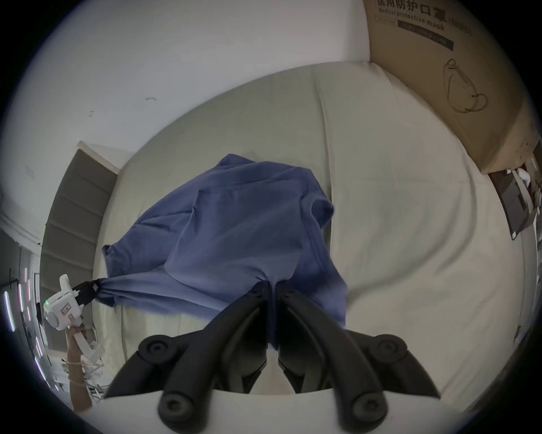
Checking: how far is the surface at [376, 115] from my camera right now?
[A] 249 centimetres
[B] 24 centimetres
[C] 52 centimetres
[D] 114 centimetres
B
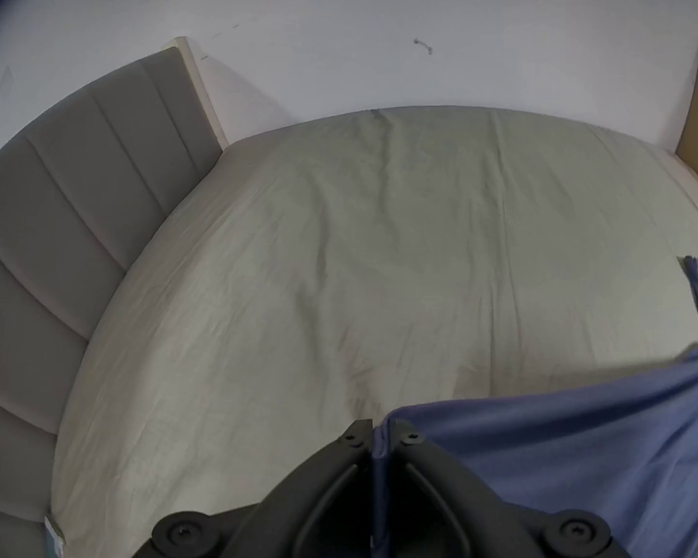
Checking: how far is the surface at [177, 429] from my camera right now?
[A] 29 centimetres
[B] 9 centimetres
[C] 20 centimetres
[D] 14 centimetres
C
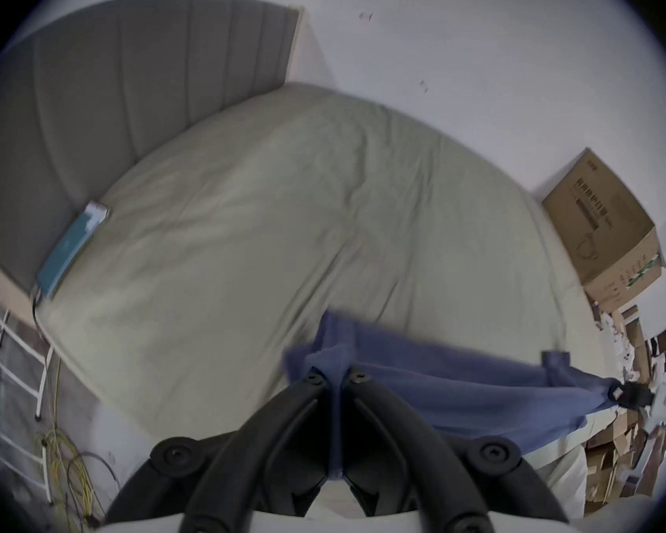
Checking: how far is the surface at [211, 246] from my camera right now?
[A] 35 centimetres
[B] 24 centimetres
[C] 52 centimetres
B
